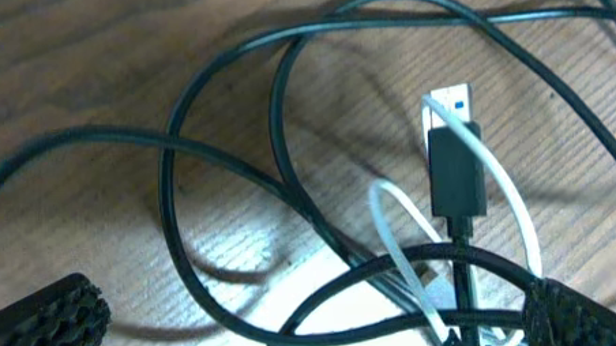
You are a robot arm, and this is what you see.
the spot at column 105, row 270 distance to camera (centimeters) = 14.7
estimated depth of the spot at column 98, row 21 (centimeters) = 14.2
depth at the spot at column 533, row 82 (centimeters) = 18.3
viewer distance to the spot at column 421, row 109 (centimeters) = 17.1
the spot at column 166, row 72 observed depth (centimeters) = 14.8
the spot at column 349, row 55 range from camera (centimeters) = 16.3
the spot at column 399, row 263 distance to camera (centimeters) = 15.0
